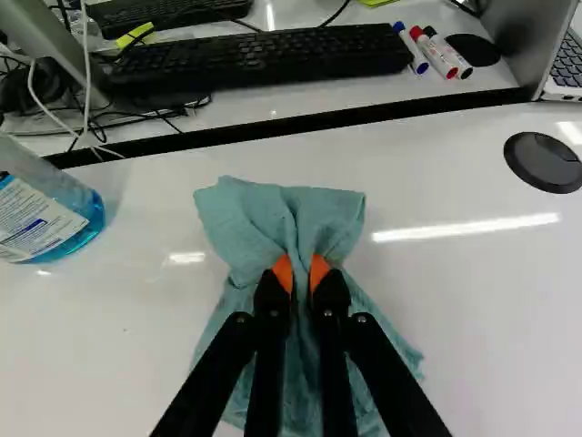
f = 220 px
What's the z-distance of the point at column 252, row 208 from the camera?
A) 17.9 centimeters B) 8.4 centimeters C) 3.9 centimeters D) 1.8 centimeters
A
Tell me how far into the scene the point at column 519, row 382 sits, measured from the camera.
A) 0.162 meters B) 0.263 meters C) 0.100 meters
A
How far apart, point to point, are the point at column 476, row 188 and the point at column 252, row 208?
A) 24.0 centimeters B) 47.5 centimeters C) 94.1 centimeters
A
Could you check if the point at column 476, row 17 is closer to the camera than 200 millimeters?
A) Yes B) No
B
